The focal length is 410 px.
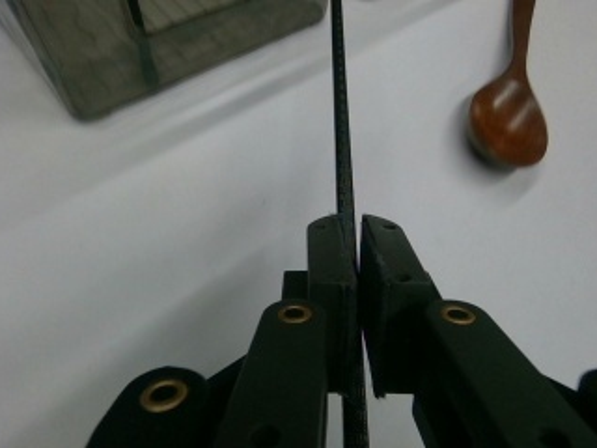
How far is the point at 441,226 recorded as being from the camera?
181 millimetres

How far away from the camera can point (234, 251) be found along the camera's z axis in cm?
16.7

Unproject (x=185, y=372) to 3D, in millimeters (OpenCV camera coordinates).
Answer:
(-17, 22, 61)

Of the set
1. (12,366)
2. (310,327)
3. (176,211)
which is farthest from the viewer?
(176,211)

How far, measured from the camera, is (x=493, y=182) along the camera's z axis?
0.640 ft

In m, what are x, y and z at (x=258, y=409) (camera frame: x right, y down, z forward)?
(-0.005, 0.024, 0.052)

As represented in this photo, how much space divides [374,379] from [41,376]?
4.68 inches

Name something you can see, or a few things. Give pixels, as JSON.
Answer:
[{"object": "thin black chopstick", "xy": [342, 140]}]

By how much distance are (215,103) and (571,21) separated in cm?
24.9

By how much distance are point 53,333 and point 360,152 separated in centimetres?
14.7

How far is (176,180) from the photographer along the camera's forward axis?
0.591 ft

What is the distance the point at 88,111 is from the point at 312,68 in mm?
113

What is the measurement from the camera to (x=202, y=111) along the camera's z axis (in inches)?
7.85

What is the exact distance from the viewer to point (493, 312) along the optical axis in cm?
16.3

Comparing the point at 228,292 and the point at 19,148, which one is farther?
the point at 19,148

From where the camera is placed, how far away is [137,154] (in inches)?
7.26

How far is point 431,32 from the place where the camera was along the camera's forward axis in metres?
0.24

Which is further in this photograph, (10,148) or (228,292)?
(10,148)
